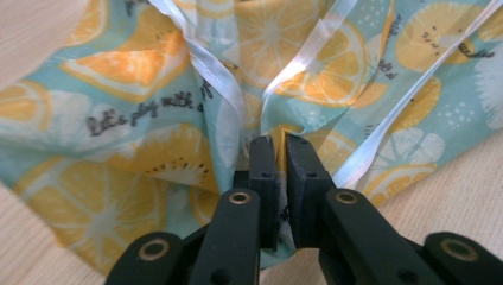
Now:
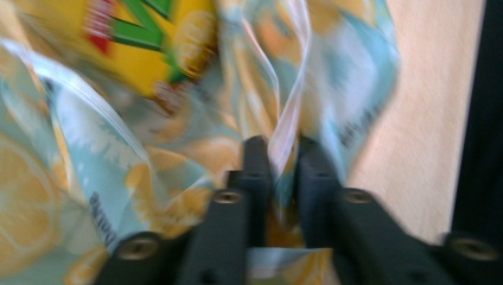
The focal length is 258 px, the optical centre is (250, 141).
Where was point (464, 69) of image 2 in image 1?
out of view
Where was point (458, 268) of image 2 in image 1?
on the gripper
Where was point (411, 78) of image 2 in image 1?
out of view
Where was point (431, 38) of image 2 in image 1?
out of view
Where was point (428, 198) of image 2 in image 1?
out of view
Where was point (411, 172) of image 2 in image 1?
out of view
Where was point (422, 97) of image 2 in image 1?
out of view
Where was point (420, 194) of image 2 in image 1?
out of view
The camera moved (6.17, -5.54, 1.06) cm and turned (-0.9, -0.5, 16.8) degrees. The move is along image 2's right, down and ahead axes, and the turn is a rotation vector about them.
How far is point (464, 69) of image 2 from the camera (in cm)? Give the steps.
Match in image 1: out of view, so can't triangulate
Depth ≈ 12.3 cm
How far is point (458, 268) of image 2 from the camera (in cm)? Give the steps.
Match in image 1: it moves with the camera, so can't triangulate
Depth ≈ 5.1 cm
